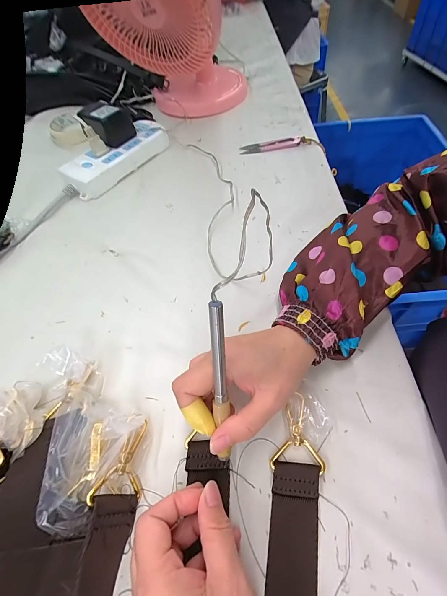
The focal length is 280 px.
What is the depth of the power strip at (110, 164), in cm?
46.3
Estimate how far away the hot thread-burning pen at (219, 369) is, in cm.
19.0
